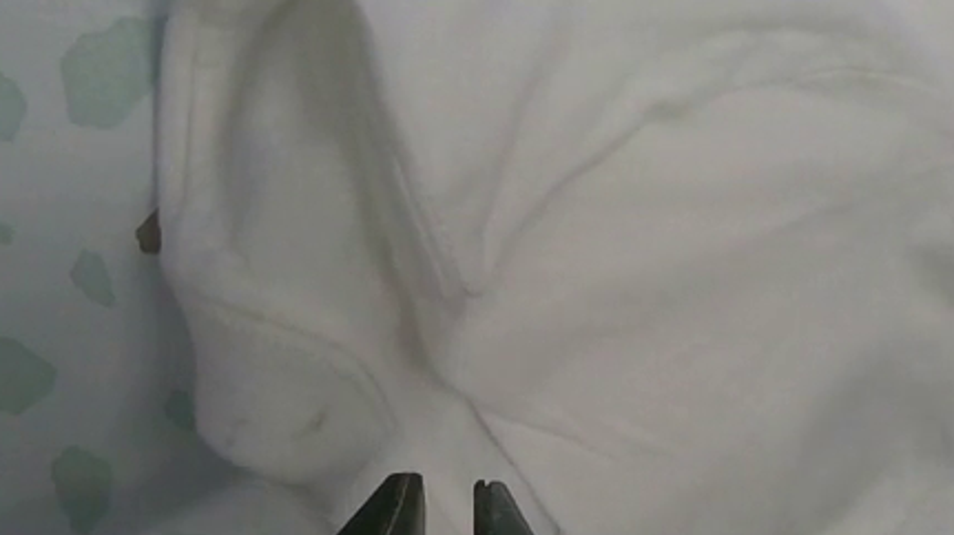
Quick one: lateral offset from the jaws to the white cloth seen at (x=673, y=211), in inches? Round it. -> Just about 2 in to the right.
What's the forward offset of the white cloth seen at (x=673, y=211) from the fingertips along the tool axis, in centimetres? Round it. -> Something like 8 cm.
